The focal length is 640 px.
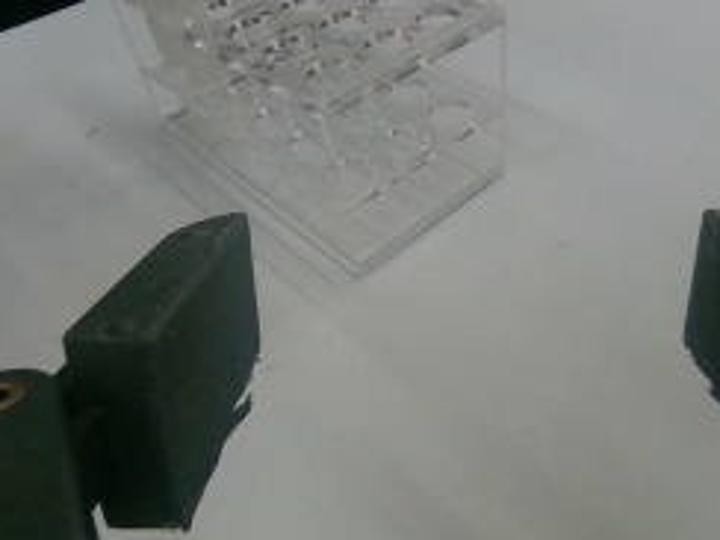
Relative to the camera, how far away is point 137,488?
0.251 ft

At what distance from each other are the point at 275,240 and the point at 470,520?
0.132m

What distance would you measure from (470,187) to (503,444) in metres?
0.111

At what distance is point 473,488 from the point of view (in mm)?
176

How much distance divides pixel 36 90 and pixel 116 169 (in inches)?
4.02

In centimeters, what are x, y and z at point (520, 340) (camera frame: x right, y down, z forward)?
(5.3, 2.3, 20.6)

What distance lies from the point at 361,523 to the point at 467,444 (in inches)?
1.46

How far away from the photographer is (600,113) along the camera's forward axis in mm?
283

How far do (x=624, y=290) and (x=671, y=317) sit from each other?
0.059ft

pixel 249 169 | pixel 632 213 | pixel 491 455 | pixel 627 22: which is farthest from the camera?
pixel 627 22

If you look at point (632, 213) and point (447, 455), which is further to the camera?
point (632, 213)

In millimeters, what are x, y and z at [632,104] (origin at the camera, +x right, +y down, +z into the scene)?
(126, -77, 284)

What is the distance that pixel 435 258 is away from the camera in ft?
0.779

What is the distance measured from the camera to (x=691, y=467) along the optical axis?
0.169m

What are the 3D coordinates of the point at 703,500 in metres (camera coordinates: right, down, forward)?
(0.092, 0.062, 0.163)

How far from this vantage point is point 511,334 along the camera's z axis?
0.209 metres

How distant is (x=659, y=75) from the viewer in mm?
298

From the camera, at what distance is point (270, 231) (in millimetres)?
261

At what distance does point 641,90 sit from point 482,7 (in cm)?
11.9

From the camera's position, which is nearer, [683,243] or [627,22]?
[683,243]

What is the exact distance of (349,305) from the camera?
22.8 centimetres

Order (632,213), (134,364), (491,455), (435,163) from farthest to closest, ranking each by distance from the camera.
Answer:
(435,163) > (632,213) > (491,455) > (134,364)
